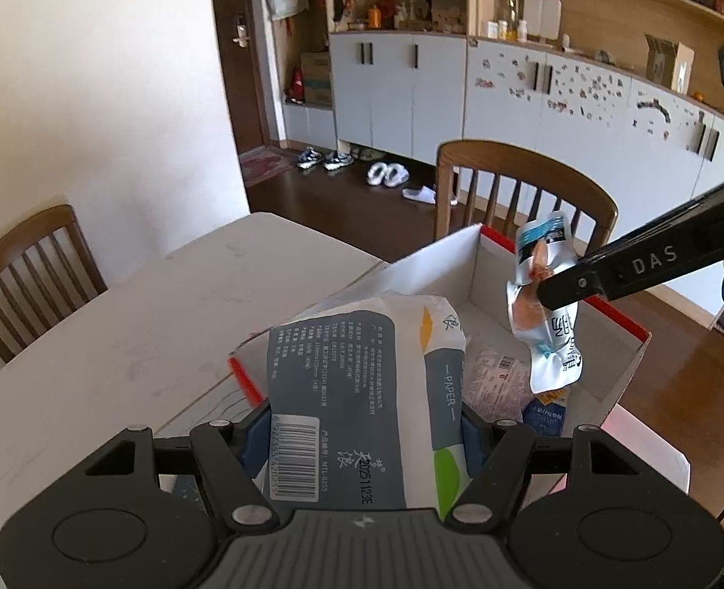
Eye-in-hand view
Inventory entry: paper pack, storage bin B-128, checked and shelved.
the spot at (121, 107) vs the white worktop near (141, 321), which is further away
spot at (121, 107)
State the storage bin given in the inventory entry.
The storage bin is B-128.
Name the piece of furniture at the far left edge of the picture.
It is a wooden chair with a slatted back.
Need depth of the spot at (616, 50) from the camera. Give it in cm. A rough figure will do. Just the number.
124
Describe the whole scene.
A black gripper holds a grey and white package with a barcode over a table, beside an open white box with red edging that has other packaged items in it. Another black arm on the right holds a small plastic packet above the box. Behind them are wooden chairs, white cabinets, a dark floor with several shoes on it, and a brown door.
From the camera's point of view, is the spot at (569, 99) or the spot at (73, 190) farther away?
spot at (569, 99)
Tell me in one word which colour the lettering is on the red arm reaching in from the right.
Black-arm
